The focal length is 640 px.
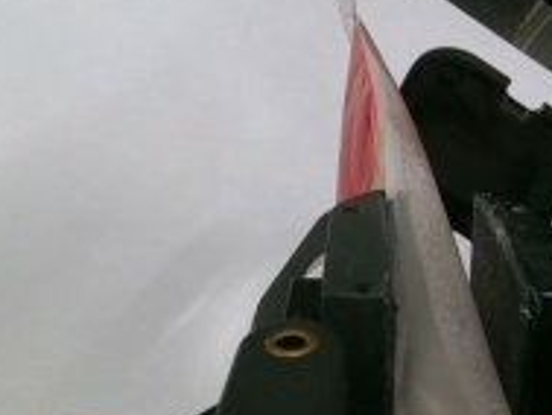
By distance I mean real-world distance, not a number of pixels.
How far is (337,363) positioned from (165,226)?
0.873ft

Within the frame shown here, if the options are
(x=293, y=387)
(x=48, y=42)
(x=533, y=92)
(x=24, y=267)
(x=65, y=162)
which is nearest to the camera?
(x=293, y=387)

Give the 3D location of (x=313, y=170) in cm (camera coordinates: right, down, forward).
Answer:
(2.2, -2.0, 35.9)

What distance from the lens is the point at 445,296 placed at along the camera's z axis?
0.09 m

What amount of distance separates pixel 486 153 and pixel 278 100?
0.592 ft

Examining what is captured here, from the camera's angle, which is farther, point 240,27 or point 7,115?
point 240,27

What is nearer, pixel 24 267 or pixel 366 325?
pixel 366 325

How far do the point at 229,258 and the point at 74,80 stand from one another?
13.0 cm

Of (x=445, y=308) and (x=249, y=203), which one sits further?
(x=249, y=203)

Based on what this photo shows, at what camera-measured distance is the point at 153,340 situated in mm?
302

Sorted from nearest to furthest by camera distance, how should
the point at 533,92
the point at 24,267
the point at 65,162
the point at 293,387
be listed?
the point at 293,387 < the point at 24,267 < the point at 65,162 < the point at 533,92

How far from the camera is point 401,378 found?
0.08 meters

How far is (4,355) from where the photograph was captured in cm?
28.9

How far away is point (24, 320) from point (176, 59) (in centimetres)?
16.6

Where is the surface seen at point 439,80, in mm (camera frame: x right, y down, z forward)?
(55, -43, 210)

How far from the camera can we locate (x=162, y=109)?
0.36 meters

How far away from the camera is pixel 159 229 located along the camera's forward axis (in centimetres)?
32.8

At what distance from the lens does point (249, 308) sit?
0.32m

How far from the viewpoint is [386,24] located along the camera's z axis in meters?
0.42

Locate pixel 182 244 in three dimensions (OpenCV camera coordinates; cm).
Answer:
(-4.5, 1.9, 32.6)

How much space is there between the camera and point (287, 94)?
380 mm

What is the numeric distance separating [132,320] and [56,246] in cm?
5.1
